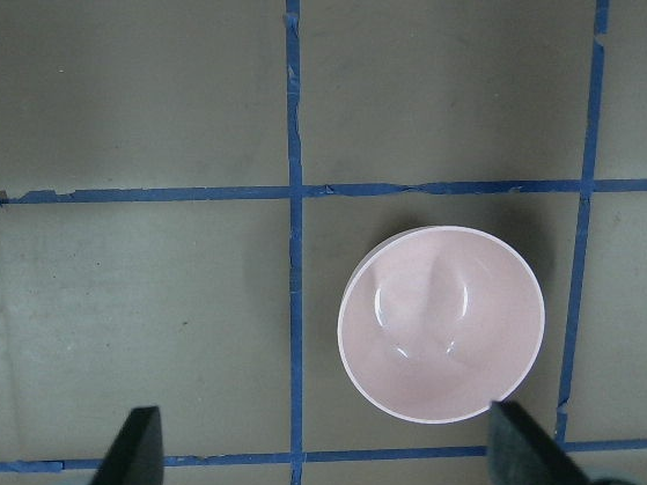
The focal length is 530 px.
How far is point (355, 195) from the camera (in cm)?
42.7
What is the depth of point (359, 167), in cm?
42.2
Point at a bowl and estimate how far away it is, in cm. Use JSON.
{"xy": [440, 323], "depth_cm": 44.5}
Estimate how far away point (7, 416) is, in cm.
45.3
